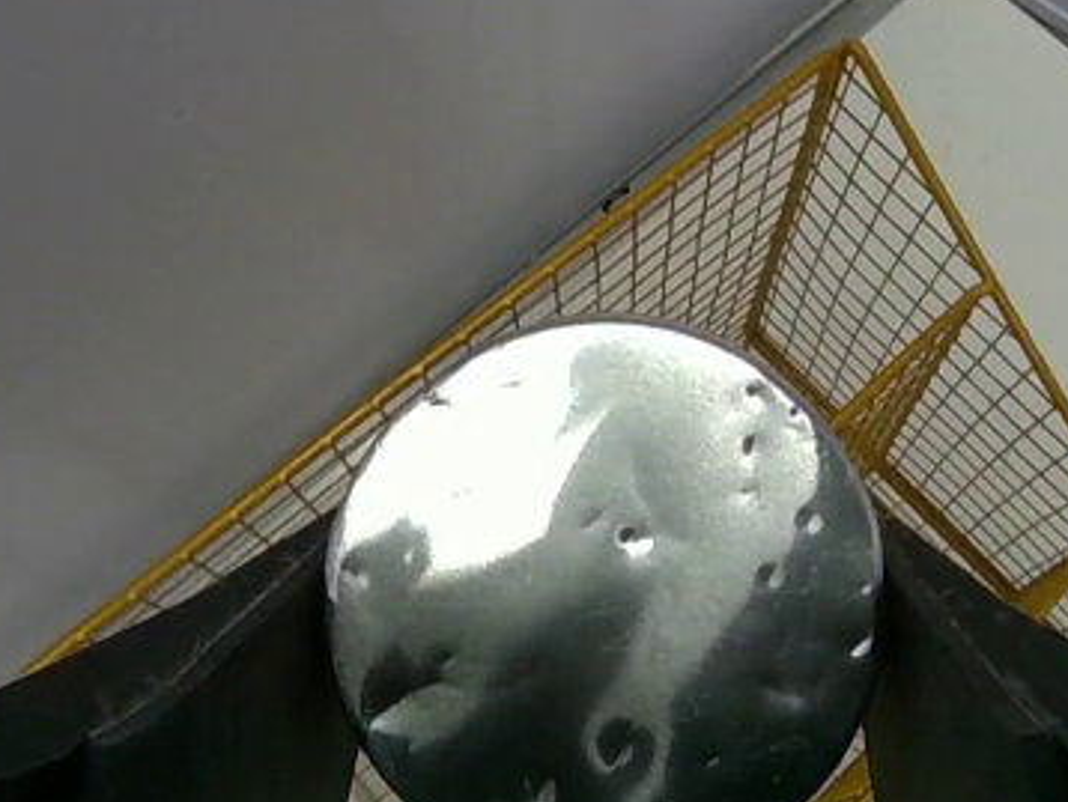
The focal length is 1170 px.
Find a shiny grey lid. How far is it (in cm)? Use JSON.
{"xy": [604, 553], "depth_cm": 11.4}
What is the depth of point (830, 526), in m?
0.118
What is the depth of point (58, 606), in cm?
47.6
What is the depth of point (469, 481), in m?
0.114
